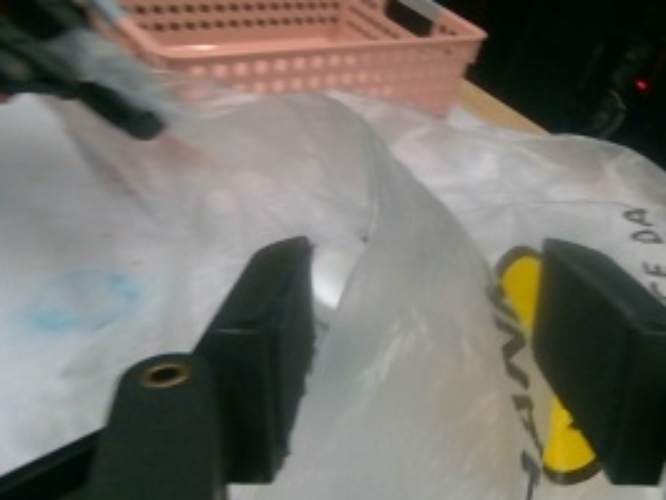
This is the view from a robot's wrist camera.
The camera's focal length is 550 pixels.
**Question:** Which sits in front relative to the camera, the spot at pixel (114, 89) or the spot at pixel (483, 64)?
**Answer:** the spot at pixel (114, 89)

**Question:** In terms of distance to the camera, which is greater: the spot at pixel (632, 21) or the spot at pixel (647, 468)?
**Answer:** The spot at pixel (632, 21) is more distant.

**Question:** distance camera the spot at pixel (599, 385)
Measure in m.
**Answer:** Roughly 0.081 metres from the viewpoint.

